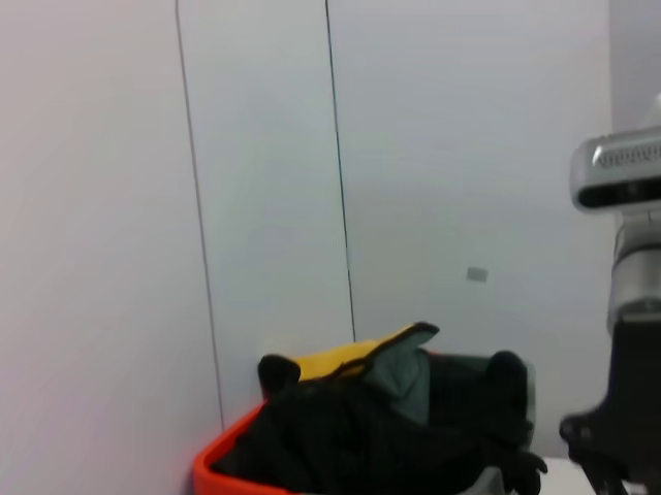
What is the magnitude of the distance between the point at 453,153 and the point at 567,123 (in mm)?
160

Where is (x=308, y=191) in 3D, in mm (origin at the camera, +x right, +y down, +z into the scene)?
(-21, -79, 840)

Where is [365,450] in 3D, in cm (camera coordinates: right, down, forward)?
(3.5, 16.8, 53.0)

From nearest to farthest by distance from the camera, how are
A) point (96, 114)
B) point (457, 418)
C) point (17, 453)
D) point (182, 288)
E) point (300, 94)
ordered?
point (17, 453)
point (96, 114)
point (182, 288)
point (457, 418)
point (300, 94)

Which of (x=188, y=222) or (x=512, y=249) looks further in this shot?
(x=512, y=249)

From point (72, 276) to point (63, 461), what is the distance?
12.2 centimetres

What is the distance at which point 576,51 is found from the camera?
88.3 centimetres

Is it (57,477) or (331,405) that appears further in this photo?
(331,405)

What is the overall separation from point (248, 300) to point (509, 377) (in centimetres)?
29.6

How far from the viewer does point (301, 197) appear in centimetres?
81.6

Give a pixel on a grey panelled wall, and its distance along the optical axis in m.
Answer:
[413, 155], 0.943 m

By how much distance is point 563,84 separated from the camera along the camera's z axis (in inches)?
35.11

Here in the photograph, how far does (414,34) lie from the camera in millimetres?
918

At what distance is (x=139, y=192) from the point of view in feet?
1.67

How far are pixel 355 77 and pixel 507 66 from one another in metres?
0.22

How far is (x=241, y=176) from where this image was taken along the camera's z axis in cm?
66.9

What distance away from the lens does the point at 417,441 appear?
518 millimetres

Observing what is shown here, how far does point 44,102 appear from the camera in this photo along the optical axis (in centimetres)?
42.0
